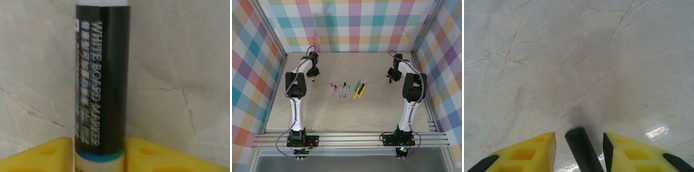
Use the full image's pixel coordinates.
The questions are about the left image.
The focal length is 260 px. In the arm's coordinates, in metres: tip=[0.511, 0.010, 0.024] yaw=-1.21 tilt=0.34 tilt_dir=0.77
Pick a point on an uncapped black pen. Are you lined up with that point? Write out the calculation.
Uncapped black pen: pixel (101, 71)
Spot straight below the gripper: (98, 151)
Gap right in the image ≈ 0.004 m
Gap up in the image ≈ 0.033 m
Image right, in the arm's axes = (cos(yaw), sin(yaw)) = (cos(-1.21), sin(-1.21)) = (0.353, -0.936)
Image up, in the arm's axes = (-sin(yaw), cos(yaw)) = (0.936, 0.353)
Move = gap right × image right + gap up × image up = 0.004 × (0.353, -0.936) + 0.033 × (0.936, 0.353) = (0.032, 0.008) m
New position = tip + move = (0.511, 0.010) + (0.032, 0.008) = (0.543, 0.018) m
Distance to move = √(0.032² + 0.008²) = 0.033 m
Lined up (within 0.02 m)? 0.033 ≥ 0.02, so no
